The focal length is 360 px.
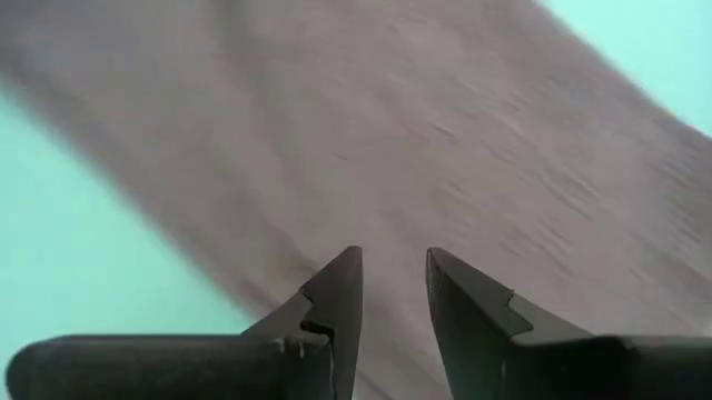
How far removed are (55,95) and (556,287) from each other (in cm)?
26.4

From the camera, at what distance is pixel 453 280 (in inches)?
3.17

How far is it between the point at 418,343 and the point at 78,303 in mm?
145

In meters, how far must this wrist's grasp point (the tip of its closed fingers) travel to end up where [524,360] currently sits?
0.058

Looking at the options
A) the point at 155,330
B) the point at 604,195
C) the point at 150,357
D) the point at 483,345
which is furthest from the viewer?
the point at 604,195

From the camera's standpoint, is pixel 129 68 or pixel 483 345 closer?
pixel 483 345

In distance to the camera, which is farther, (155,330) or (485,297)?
(155,330)

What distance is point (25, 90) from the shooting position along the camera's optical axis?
0.550ft

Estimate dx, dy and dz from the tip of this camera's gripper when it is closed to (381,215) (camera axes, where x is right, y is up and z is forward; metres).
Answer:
(0.002, 0.012, 0.070)

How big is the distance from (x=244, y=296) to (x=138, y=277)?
0.045m

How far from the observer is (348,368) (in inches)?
3.15

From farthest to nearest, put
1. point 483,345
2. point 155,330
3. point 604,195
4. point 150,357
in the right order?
point 604,195
point 155,330
point 483,345
point 150,357

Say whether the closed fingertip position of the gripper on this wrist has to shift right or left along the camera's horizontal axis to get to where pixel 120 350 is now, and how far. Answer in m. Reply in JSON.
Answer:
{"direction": "left", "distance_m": 0.033}

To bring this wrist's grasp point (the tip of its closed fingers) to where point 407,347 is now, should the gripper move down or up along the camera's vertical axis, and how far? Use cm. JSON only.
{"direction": "down", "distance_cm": 4.8}

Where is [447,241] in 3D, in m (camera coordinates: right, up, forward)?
(0.046, -0.020, 0.181)

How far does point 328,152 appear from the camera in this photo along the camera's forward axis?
184 mm

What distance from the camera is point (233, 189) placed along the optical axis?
0.170 m

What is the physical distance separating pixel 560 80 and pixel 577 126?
3.2 cm

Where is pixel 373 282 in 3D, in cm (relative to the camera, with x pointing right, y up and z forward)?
(0.8, -3.8, 16.9)

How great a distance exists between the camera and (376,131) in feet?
0.629

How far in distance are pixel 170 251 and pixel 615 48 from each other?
29.6cm

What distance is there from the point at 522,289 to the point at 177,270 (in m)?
0.164

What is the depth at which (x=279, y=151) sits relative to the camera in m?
0.179

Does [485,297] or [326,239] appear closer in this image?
[485,297]

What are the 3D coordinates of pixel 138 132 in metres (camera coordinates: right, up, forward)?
(-0.104, 0.033, 0.171)

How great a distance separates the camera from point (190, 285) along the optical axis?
0.509ft

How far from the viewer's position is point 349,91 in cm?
19.6
